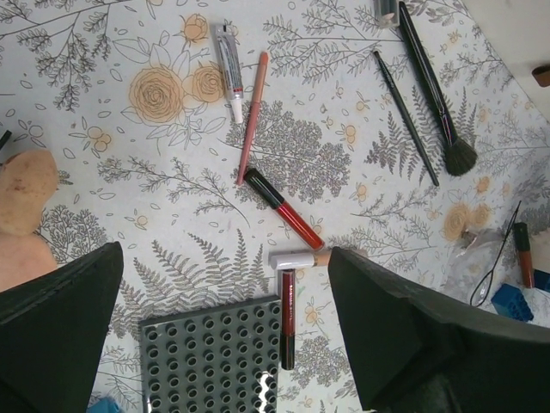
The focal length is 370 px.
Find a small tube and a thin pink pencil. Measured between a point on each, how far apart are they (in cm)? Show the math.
Small tube: pixel (224, 38), depth ≈ 26.9 cm
Thin pink pencil: pixel (265, 55), depth ≈ 28.9 cm
Difference across the image ≈ 3.2 cm
Depth difference = 28.9 - 26.9 = 2.0 cm
Straight-line distance = sqrt(difference across the image^2 + depth difference^2) = sqrt(3.2^2 + 2.0^2) = 3.8 cm
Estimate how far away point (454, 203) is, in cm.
41.7
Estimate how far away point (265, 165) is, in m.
0.314
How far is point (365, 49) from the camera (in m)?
0.327
